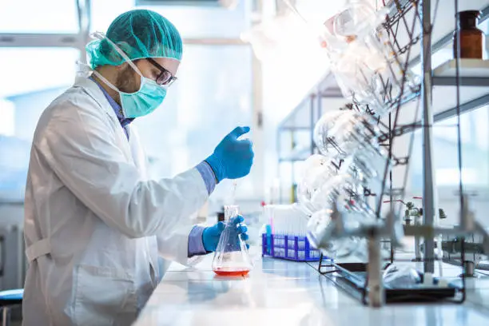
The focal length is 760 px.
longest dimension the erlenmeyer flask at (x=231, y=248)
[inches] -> I'd guess 7.5 inches.
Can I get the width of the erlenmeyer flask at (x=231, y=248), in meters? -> Just about 0.084 meters.
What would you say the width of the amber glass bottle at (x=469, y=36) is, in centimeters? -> Something like 7.3 centimeters.
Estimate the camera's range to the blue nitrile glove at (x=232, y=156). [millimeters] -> Close to 1991 millimeters.
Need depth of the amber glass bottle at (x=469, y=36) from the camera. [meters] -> I'd estimate 1.824 meters.
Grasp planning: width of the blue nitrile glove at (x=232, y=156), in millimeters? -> Somewhere near 105 millimeters.
